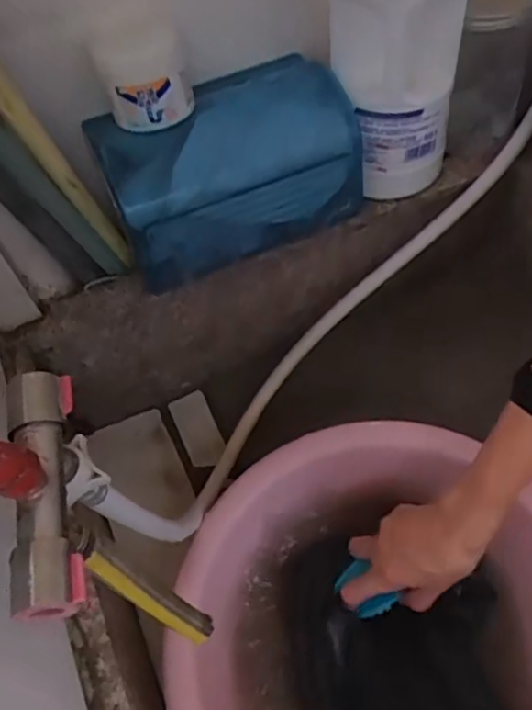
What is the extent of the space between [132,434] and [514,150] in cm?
50.6

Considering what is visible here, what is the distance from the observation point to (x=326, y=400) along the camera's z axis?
731mm

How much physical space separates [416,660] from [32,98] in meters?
0.580

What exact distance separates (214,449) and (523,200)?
42.0 cm

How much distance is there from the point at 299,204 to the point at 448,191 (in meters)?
0.176

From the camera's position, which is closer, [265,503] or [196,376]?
[265,503]

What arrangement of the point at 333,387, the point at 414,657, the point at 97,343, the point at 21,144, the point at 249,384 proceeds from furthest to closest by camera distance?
the point at 249,384 → the point at 333,387 → the point at 97,343 → the point at 414,657 → the point at 21,144

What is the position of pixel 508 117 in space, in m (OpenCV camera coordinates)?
(0.248, -0.242, 0.640)

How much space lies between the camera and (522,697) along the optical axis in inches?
19.87

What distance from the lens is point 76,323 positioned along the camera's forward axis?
0.586 metres

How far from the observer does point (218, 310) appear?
0.662m

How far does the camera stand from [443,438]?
22.20 inches

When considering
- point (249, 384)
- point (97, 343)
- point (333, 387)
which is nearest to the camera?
point (97, 343)

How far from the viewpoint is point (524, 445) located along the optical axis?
43.1 centimetres

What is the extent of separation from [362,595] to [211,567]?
13.3 cm

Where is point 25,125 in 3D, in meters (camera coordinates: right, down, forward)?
(-0.177, -0.169, 0.476)

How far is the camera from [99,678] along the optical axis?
0.422 metres

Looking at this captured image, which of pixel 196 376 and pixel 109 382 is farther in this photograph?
pixel 196 376

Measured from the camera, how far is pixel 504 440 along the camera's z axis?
0.441 m

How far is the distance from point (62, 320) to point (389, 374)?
361mm

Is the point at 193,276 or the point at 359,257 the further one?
the point at 359,257

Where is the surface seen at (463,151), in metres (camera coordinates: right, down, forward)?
(0.208, -0.214, 0.660)

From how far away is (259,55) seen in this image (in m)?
0.602
